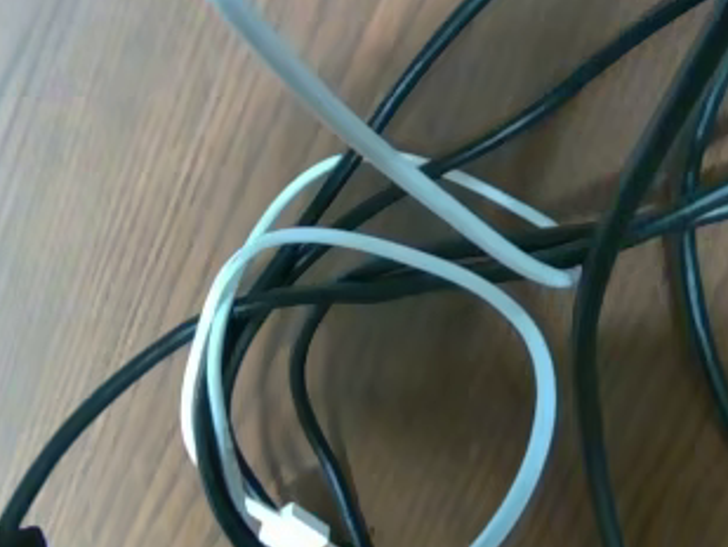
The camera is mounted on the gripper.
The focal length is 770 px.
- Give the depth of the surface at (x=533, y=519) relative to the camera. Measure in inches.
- Around 7.1 inches.
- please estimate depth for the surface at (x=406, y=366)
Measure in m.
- Around 0.206 meters.
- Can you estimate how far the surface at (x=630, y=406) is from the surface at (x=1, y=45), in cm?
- Around 32.5 centimeters.
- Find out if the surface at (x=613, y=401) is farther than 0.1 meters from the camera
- Yes.
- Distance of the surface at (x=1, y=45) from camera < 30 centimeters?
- No.
